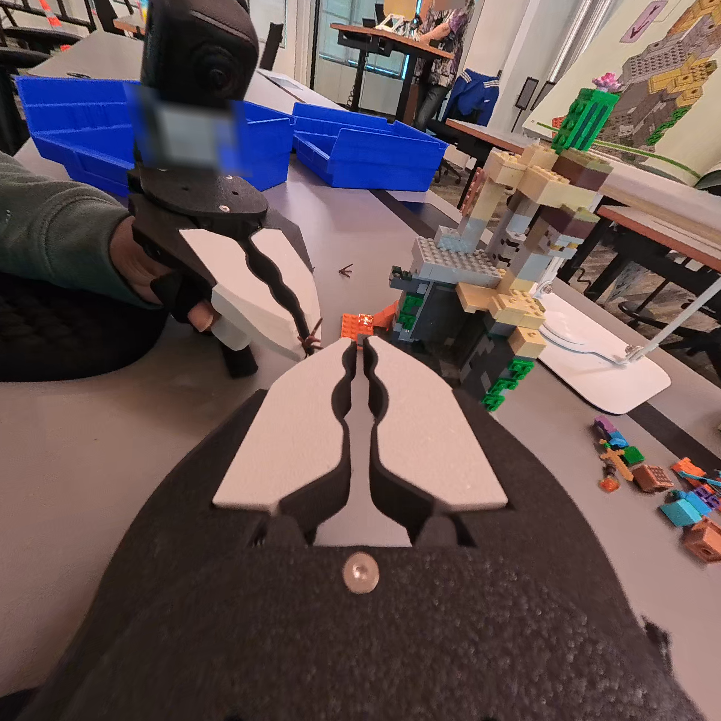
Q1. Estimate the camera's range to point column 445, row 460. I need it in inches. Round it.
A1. 3 inches

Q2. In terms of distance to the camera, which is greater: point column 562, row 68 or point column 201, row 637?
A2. point column 562, row 68

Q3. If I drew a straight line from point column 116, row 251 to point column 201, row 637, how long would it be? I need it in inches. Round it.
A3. 9 inches

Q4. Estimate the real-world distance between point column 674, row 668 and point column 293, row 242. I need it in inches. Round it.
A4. 13 inches

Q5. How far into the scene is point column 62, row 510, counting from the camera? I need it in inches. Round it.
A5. 6 inches

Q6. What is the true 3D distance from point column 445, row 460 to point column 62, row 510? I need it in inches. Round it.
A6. 8 inches

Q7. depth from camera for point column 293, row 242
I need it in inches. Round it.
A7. 8 inches

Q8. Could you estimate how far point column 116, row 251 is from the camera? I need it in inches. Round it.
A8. 8 inches

